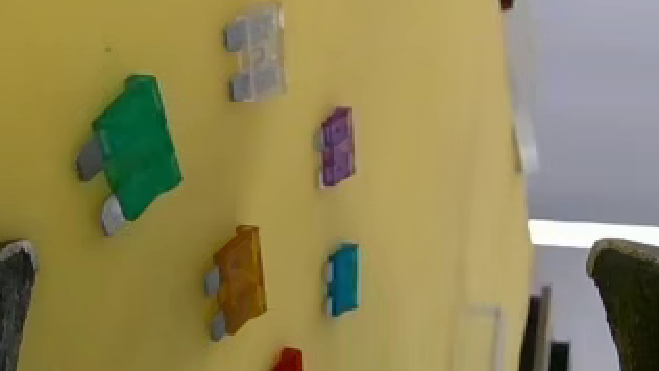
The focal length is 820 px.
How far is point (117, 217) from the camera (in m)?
0.119
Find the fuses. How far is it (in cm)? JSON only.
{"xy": [236, 276], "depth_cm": 15.6}
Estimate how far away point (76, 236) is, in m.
0.114
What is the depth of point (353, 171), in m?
0.226
